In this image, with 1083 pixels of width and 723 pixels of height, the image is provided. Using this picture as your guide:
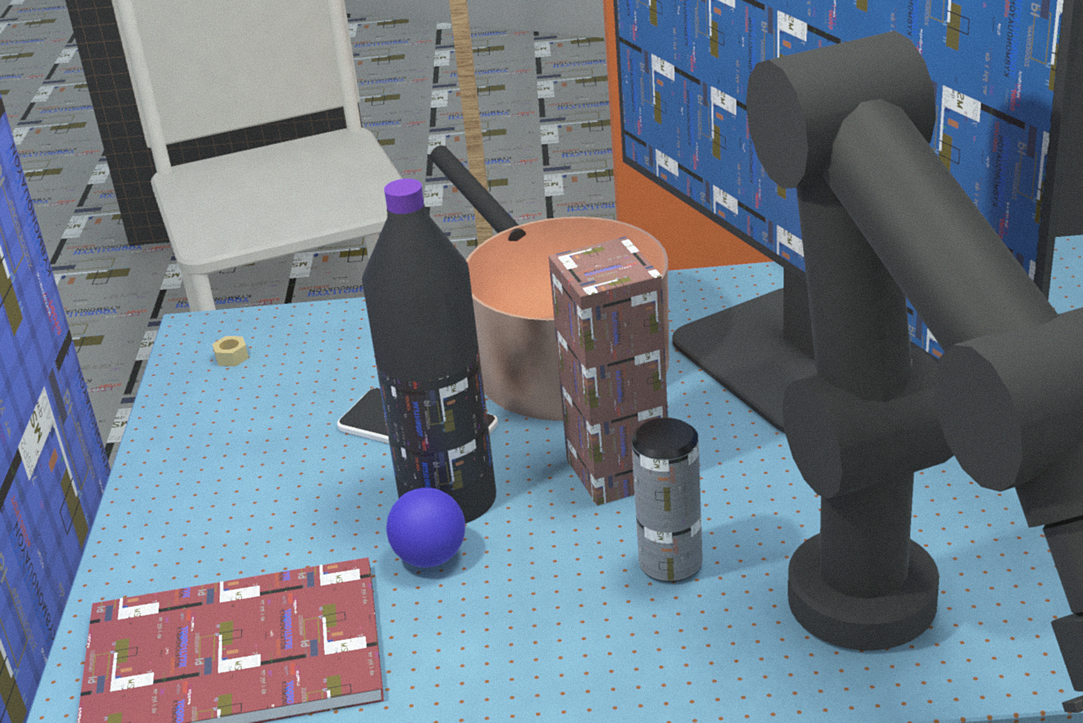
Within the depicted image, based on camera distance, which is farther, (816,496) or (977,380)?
(816,496)

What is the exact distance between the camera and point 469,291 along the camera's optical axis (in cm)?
126.4

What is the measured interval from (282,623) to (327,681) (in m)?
0.083

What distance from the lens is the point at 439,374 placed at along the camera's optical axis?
1.269 meters

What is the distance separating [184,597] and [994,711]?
25.55 inches

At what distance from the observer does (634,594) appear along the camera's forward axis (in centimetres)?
126.2

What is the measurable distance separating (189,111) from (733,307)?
1653 millimetres

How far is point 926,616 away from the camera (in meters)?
1.185

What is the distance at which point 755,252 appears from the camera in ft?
9.393

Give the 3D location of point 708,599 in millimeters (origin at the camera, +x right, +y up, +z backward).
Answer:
(135, -193, -1249)

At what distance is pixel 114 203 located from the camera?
393.9 cm

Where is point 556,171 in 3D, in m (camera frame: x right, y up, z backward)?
(0.037, 0.478, -3.886)

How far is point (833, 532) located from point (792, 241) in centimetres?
37.6

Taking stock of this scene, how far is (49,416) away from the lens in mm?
1638

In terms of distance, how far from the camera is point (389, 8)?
16.042 ft

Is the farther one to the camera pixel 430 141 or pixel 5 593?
pixel 430 141

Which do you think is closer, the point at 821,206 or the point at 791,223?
the point at 821,206

